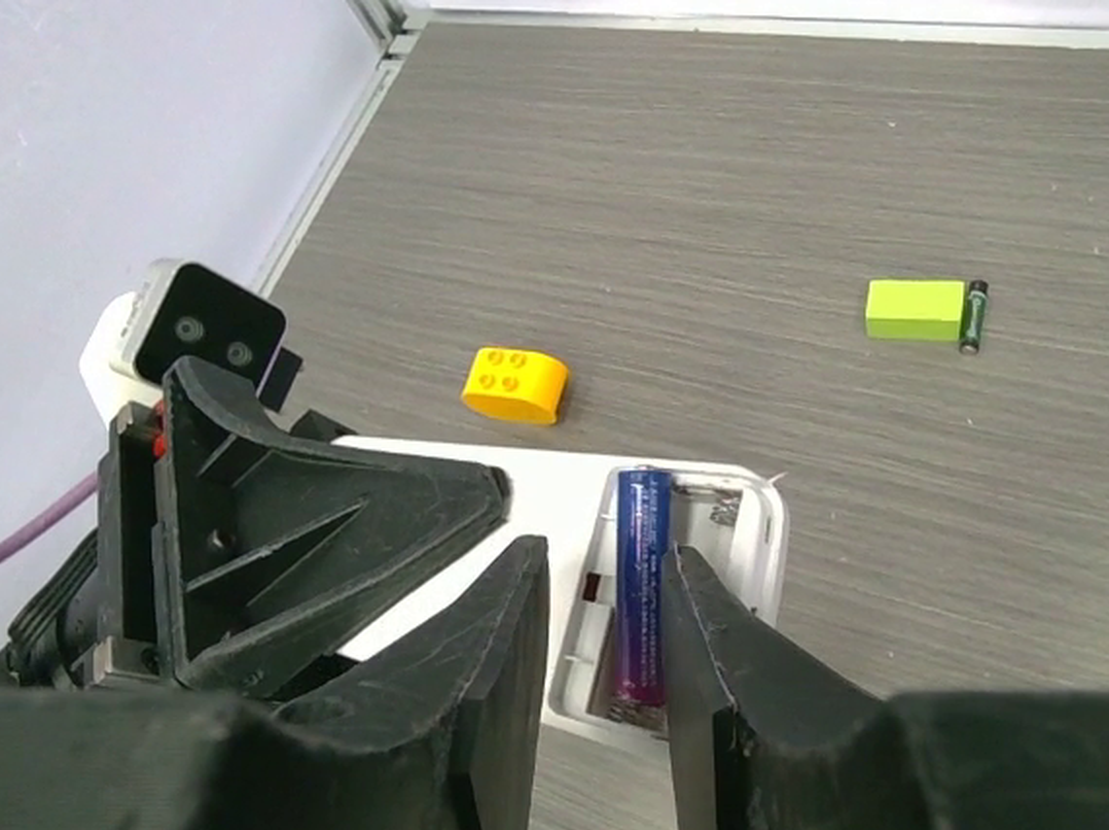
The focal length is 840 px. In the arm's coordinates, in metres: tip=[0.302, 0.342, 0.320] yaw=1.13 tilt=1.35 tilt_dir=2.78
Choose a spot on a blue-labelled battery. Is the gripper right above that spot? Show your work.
Blue-labelled battery: pixel (641, 484)
Spot straight below the gripper: (612, 573)
Offset right in the picture ≈ 0.007 m
Offset up in the picture ≈ 0.015 m
Picture right, in the arm's axes = (cos(yaw), sin(yaw)) = (cos(1.13), sin(1.13)) = (0.427, 0.904)
Picture up, in the arm's axes = (-sin(yaw), cos(yaw)) = (-0.904, 0.427)
Move = offset right · picture right + offset up · picture up = 0.007 · (0.427, 0.904) + 0.015 · (-0.904, 0.427) = (-0.011, 0.013) m
Target = tip + move = (0.302, 0.342) + (-0.011, 0.013) = (0.291, 0.355) m
Distance to move = √((-0.011)² + 0.013²) = 0.017 m
Lined up (within 0.02 m)? 0.017 < 0.02, so yes
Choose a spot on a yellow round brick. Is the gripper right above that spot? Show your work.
Yellow round brick: pixel (514, 380)
Spot straight below the gripper: (612, 573)
Offset right in the picture ≈ -0.150 m
Offset up in the picture ≈ 0.218 m
Picture right, in the arm's axes = (cos(yaw), sin(yaw)) = (cos(1.13), sin(1.13)) = (0.427, 0.904)
Picture up, in the arm's axes = (-sin(yaw), cos(yaw)) = (-0.904, 0.427)
Move = offset right · picture right + offset up · picture up = -0.150 · (0.427, 0.904) + 0.218 · (-0.904, 0.427) = (-0.261, -0.043) m
Target = tip + move = (0.302, 0.342) + (-0.261, -0.043) = (0.041, 0.299) m
Distance to move = √((-0.261)² + (-0.043)²) = 0.265 m
Lined up (within 0.02 m)? 0.265 ≥ 0.02, so no
